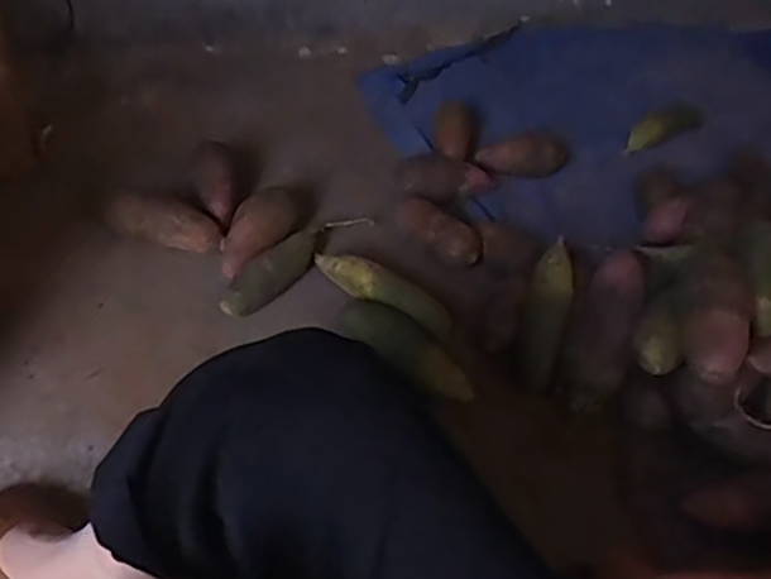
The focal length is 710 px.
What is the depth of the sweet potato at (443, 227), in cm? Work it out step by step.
Endpoints: (398, 204), (479, 258)
True size ≈ 14.8 cm
Size in the image = sqrt((479 - 398)^2 + (258 - 204)^2) = 97 px
Depth = focal length * true size / size in the image = 710 * 14.8 / 97 = 108.3 cm
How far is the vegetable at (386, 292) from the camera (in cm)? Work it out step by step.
Endpoints: (314, 256), (450, 320)
True size ≈ 20.9 cm
Size in the image = sqrt((450 - 314)^2 + (320 - 256)^2) = 150 px
Depth = focal length * true size / size in the image = 710 * 20.9 / 150 = 98.9 cm
